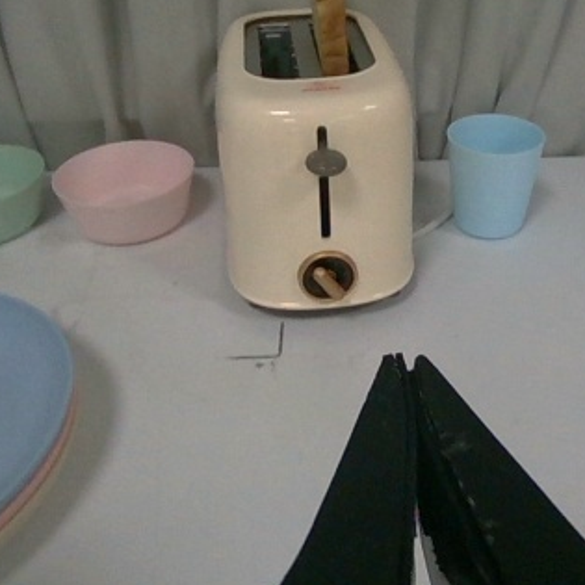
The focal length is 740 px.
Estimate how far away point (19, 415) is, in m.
0.441
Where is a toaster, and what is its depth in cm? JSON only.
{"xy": [316, 147], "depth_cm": 45.2}
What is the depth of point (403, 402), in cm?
8.7
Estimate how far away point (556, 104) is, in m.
0.691
